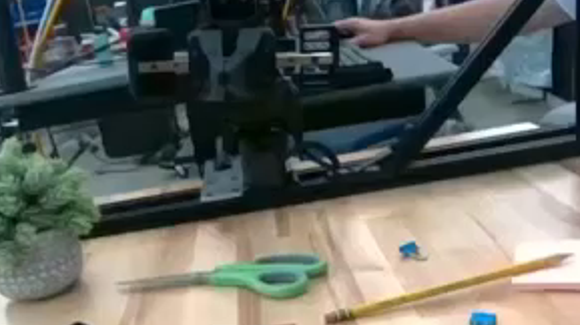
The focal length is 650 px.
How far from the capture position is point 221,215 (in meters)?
0.747

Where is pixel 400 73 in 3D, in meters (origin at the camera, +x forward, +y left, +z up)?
(1.095, -0.167, 0.138)

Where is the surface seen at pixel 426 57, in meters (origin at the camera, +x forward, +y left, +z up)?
(1.195, -0.225, 0.176)

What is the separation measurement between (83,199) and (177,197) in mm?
193

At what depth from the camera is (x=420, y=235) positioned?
622mm

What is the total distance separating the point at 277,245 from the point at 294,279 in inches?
3.27

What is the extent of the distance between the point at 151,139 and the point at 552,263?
304.8 cm

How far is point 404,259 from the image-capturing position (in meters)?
0.576

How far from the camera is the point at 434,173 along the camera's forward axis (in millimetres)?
767

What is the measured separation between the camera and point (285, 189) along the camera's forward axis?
0.752 metres

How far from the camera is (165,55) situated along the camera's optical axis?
596 mm

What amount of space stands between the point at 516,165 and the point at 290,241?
28.7 cm

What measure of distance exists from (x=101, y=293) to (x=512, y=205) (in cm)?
40.1

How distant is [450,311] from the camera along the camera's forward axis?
0.481 meters

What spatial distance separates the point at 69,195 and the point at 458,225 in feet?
1.196

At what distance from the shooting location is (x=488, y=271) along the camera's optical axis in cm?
53.3

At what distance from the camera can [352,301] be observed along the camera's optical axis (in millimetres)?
513

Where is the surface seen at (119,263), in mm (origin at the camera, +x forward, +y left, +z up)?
(650, 177, -104)

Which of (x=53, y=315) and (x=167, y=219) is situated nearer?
(x=53, y=315)
